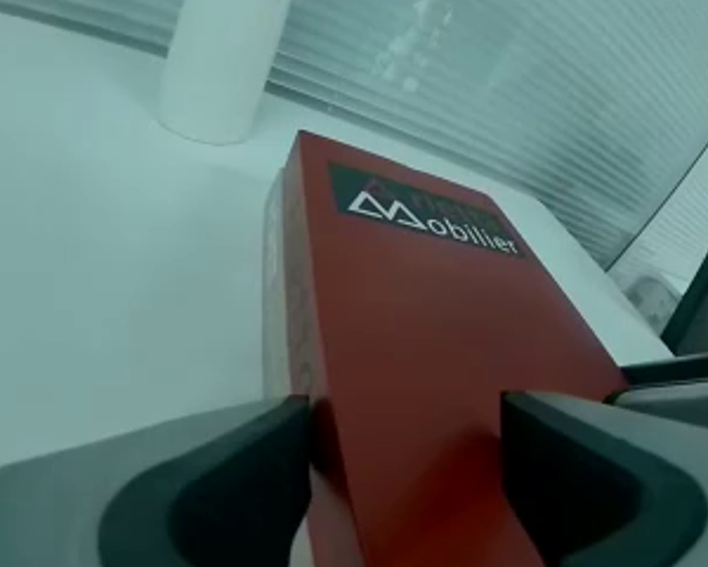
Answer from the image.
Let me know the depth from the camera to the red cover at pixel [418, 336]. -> 11.5 centimeters
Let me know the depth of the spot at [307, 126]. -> 42.1 centimeters
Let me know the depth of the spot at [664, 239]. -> 85.3 centimeters
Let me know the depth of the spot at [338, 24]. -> 41.6 centimeters
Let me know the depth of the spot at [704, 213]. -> 80.4 centimeters
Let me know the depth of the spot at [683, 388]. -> 11.5 centimeters
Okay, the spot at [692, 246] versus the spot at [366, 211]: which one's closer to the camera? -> the spot at [366, 211]
